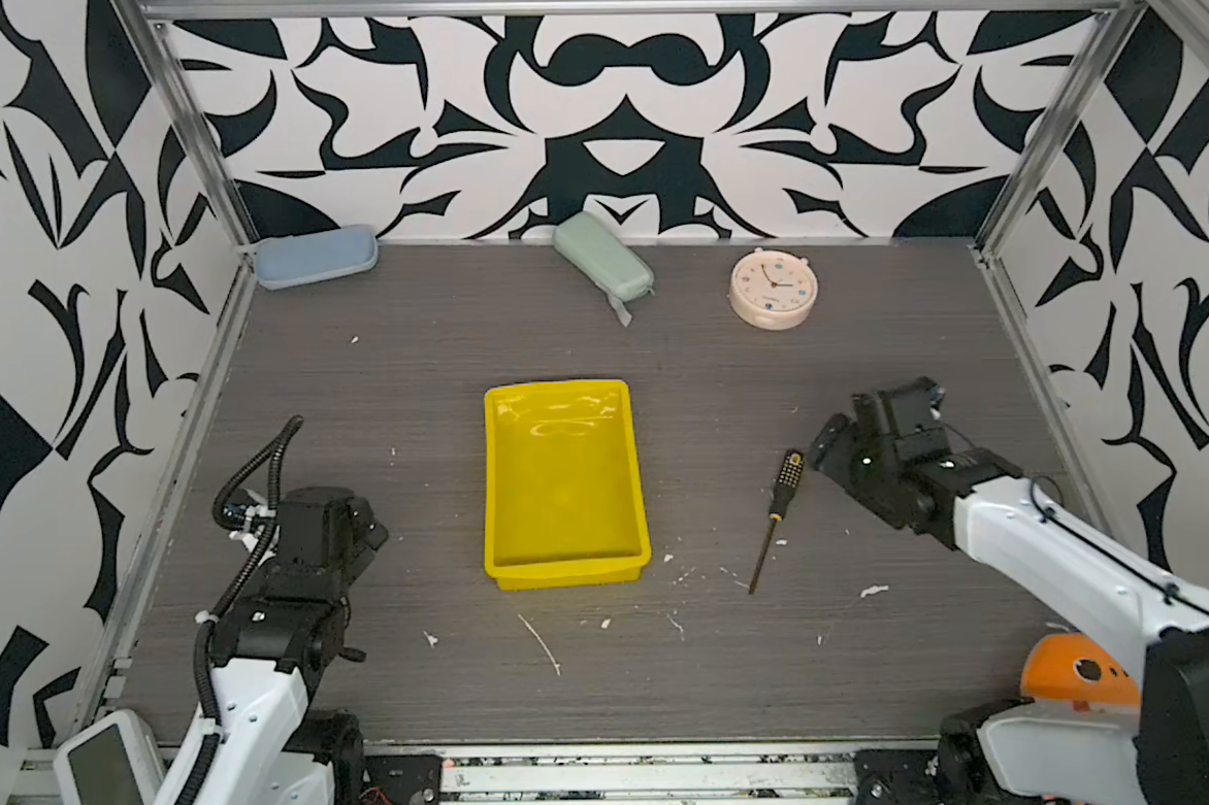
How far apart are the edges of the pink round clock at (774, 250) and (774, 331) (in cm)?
13.4
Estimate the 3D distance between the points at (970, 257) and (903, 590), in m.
0.594
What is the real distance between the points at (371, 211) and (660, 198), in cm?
45.6
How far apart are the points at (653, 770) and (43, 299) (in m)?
0.792
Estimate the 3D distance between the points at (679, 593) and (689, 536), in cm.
7.0
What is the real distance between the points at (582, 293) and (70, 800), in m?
0.809
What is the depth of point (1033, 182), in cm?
116.2
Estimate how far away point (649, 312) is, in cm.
114.6
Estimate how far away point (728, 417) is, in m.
1.030
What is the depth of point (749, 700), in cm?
81.8
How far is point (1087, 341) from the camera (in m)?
1.035
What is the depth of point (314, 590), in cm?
63.6
